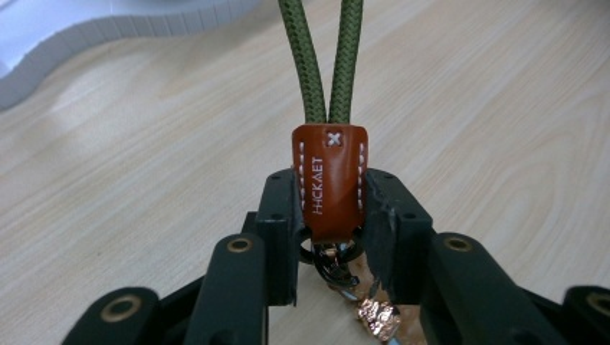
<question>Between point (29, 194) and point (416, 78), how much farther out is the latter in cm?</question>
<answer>5 cm.</answer>
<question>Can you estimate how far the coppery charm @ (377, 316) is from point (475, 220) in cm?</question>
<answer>8 cm.</answer>
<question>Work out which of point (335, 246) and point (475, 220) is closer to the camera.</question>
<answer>Point (335, 246).</answer>
